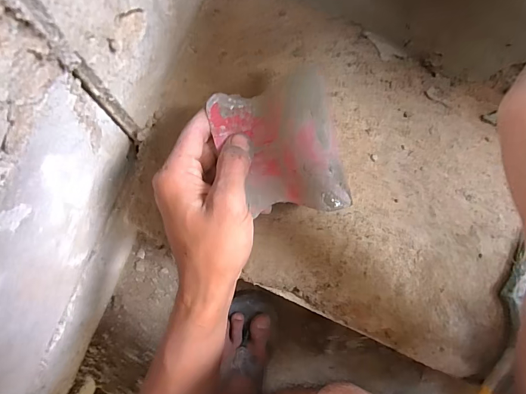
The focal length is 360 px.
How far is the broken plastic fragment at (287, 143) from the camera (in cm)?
29.4
